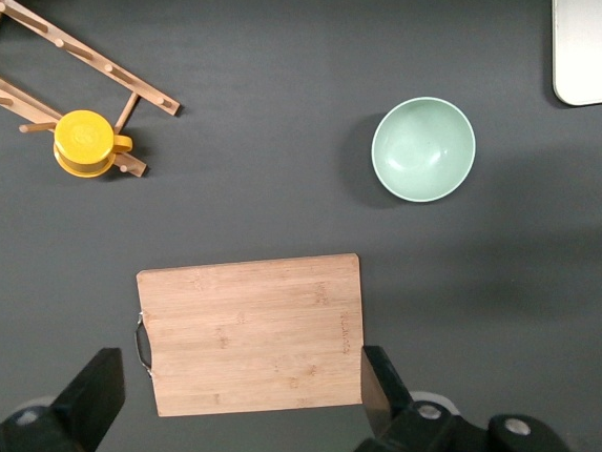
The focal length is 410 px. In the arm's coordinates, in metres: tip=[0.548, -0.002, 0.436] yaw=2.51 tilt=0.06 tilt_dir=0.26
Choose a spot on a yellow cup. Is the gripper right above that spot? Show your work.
Yellow cup: pixel (87, 145)
Going straight down, the gripper lands at: (273, 221)
Error right in the picture: about -0.218 m
Error up in the picture: about 0.110 m
Picture right, in the arm's axes = (cos(yaw), sin(yaw)) = (cos(2.51), sin(2.51)) = (-0.807, 0.590)
Picture up, in the arm's axes = (-sin(yaw), cos(yaw)) = (-0.590, -0.807)
Move = error right * picture right + error up * picture up = -0.218 * (-0.807, 0.590) + 0.110 * (-0.590, -0.807) = (0.111, -0.217) m
New position = tip + move = (0.548, -0.002) + (0.111, -0.217) = (0.659, -0.219) m
Length of the move = sqrt(0.111^2 + (-0.217)^2) = 0.244 m
Lined up (within 0.02 m)? 0.244 >= 0.02, so no
